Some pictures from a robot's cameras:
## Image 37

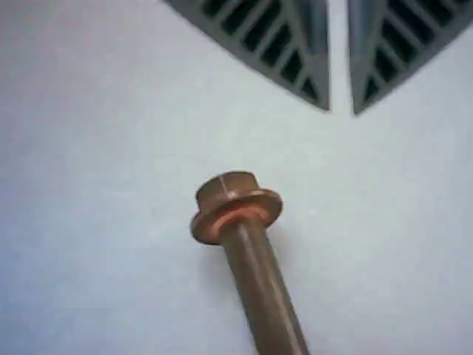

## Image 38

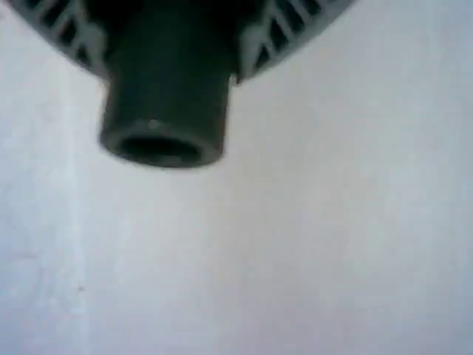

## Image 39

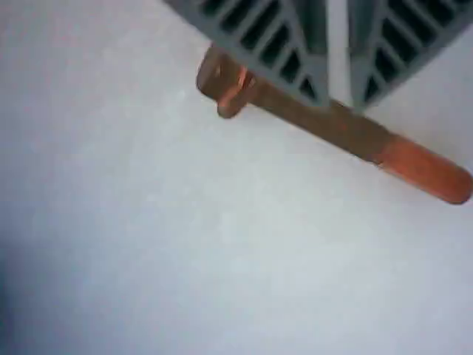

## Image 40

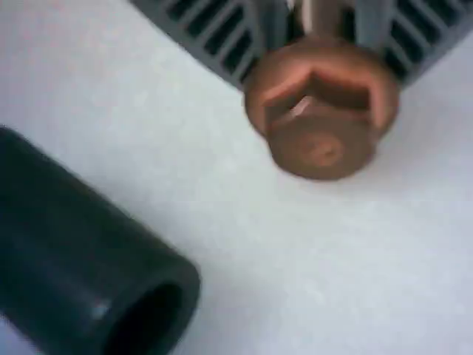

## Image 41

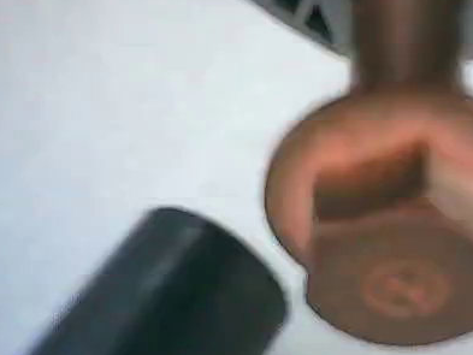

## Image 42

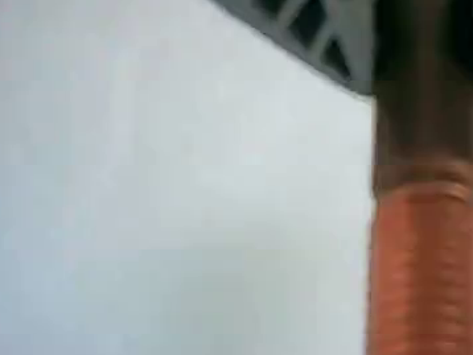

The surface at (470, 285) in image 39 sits 148 millimetres from the camera.
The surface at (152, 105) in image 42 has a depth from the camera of 184 millimetres.
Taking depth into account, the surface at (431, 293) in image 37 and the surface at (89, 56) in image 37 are 264 millimetres apart.
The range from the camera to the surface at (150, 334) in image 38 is 267 millimetres.
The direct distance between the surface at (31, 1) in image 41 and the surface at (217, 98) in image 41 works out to 61 millimetres.
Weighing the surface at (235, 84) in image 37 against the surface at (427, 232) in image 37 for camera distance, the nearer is the surface at (235, 84) in image 37.
